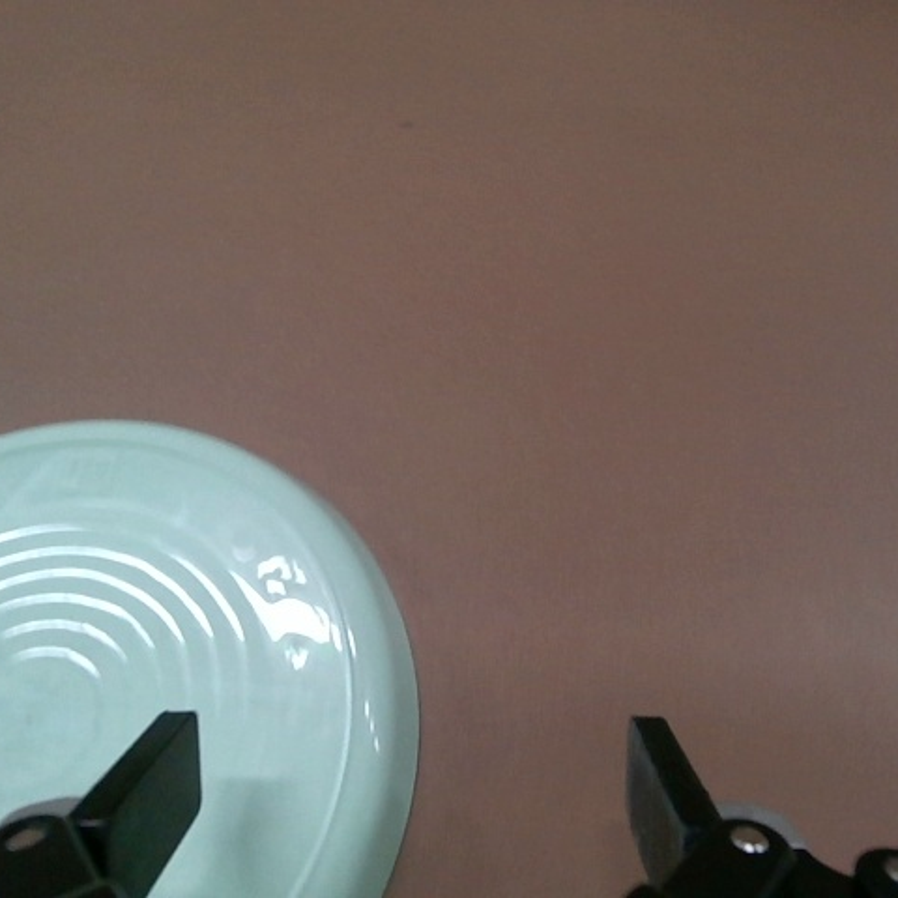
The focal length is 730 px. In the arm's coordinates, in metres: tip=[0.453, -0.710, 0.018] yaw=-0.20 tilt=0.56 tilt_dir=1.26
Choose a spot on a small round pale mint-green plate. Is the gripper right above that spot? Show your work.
Small round pale mint-green plate: at (70, 580)
Where the gripper would land: (415, 738)
Offset right in the picture ≈ -0.092 m
Offset up in the picture ≈ 0.040 m
Picture right, in the arm's axes = (cos(yaw), sin(yaw)) = (cos(-0.20), sin(-0.20)) = (0.980, -0.199)
Picture up, in the arm's axes = (-sin(yaw), cos(yaw)) = (0.199, 0.980)
Move = offset right × picture right + offset up × picture up = -0.092 × (0.980, -0.199) + 0.040 × (0.199, 0.980) = (-0.082, 0.058) m
New position = tip + move = (0.453, -0.710) + (-0.082, 0.058) = (0.371, -0.652) m
Distance to move = √((-0.082)² + 0.058²) = 0.100 m
Lined up (within 0.02 m)? 0.100 ≥ 0.02, so no
